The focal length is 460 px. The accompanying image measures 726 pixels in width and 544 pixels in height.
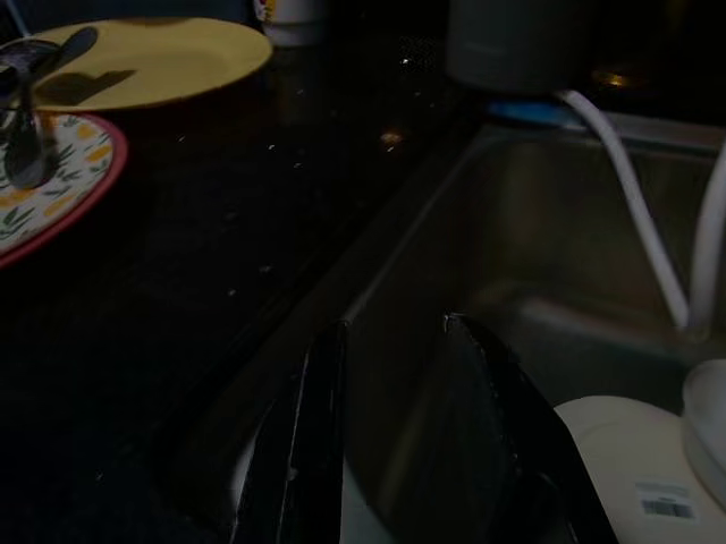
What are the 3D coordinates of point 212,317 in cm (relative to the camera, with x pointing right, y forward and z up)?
(-5.5, 16.5, -2.1)

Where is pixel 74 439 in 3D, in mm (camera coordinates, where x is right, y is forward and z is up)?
(-81, 126, -50)

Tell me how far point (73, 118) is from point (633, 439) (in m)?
0.439

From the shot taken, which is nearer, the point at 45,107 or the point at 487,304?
the point at 45,107

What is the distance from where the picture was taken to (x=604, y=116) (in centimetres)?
34.7

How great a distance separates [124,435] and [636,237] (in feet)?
1.249

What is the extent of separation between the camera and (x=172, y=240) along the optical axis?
20.4 cm

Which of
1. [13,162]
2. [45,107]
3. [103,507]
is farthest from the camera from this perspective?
[45,107]

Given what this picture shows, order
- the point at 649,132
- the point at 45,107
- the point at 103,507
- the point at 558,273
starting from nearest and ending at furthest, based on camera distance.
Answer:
the point at 103,507, the point at 45,107, the point at 649,132, the point at 558,273

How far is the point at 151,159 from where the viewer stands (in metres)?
0.267

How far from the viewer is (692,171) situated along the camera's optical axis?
33.7 centimetres

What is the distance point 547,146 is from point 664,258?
4.80 inches

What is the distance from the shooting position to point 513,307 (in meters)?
0.425

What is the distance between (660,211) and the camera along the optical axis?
35.0 centimetres

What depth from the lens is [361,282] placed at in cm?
22.0

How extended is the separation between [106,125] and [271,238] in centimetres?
13.5

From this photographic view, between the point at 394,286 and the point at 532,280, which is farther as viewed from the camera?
the point at 532,280

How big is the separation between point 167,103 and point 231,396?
0.227 m

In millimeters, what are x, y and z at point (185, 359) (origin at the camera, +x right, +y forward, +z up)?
(-59, 149, -33)

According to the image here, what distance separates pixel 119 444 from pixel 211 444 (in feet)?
0.087

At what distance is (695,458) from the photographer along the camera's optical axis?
1.017 ft

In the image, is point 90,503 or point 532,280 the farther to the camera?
point 532,280

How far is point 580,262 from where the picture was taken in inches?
15.65
